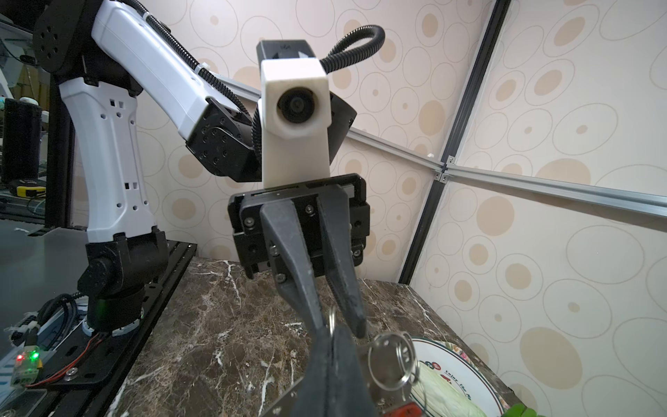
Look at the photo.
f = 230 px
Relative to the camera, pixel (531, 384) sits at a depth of 19.9 in.
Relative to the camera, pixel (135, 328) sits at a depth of 14.3 in.
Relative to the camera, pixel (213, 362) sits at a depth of 14.2 in.
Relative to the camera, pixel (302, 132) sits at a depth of 5.4 in.
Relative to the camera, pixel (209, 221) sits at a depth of 26.2 in.
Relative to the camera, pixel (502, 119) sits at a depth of 26.9 in.
